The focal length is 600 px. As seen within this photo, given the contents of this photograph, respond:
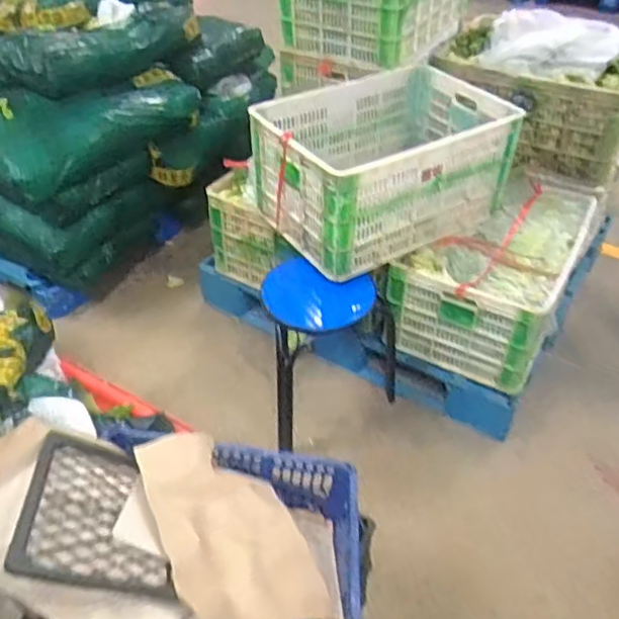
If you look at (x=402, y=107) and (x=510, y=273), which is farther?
(x=402, y=107)

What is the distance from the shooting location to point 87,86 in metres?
1.736

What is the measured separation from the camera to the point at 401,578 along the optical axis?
1.445 m

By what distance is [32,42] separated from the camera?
171.2cm

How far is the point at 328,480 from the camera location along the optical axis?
1121mm

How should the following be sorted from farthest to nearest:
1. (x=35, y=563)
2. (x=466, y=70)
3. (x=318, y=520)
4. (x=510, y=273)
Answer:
1. (x=466, y=70)
2. (x=510, y=273)
3. (x=318, y=520)
4. (x=35, y=563)

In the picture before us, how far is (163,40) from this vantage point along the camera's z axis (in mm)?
1897

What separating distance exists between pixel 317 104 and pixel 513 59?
0.645 metres

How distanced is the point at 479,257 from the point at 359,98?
1.853 ft

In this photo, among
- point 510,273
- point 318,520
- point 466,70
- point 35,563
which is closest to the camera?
point 35,563

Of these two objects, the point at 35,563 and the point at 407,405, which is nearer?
the point at 35,563

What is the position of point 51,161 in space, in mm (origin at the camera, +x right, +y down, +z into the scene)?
(-708, -406, 1651)

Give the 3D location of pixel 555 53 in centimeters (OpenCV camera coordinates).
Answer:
(73.0, -76.0, 178.8)

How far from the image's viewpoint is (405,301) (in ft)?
5.445

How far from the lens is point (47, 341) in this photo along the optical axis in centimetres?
141.8

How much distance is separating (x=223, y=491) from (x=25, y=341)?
0.615 metres

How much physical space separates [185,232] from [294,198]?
938mm

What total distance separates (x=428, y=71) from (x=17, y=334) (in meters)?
1.290

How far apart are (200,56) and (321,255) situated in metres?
1.051

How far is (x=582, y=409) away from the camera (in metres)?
1.837

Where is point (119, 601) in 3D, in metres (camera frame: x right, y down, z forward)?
(-0.244, 0.375, 0.775)

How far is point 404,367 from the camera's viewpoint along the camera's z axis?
182.2 centimetres

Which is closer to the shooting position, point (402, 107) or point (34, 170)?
point (34, 170)
